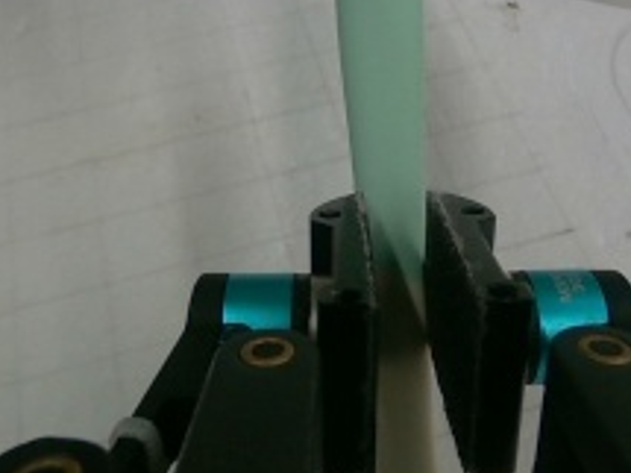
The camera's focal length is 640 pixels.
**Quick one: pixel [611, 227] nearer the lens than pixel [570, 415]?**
No

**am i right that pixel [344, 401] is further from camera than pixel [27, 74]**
No

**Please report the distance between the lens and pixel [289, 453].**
55 millimeters

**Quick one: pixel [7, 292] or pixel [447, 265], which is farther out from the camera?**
Pixel [7, 292]

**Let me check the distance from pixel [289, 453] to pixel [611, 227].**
133 millimeters

